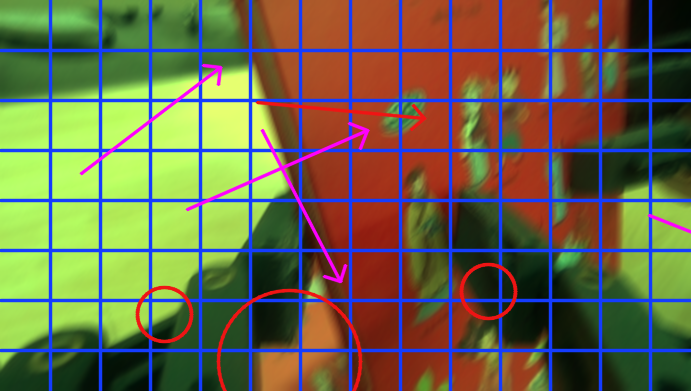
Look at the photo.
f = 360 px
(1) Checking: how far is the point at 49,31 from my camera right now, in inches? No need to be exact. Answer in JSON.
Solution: {"result_in": 56}
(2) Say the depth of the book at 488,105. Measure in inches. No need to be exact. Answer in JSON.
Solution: {"result_in": 4}
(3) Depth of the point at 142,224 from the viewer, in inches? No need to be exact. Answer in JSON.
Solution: {"result_in": 10}
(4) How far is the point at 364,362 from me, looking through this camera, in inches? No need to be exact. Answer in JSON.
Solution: {"result_in": 3}
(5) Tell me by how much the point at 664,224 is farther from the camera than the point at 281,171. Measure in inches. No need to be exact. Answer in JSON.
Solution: {"result_in": 2}
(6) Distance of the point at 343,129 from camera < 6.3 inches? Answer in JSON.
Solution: {"result": true}
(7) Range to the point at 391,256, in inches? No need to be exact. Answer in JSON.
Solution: {"result_in": 4}
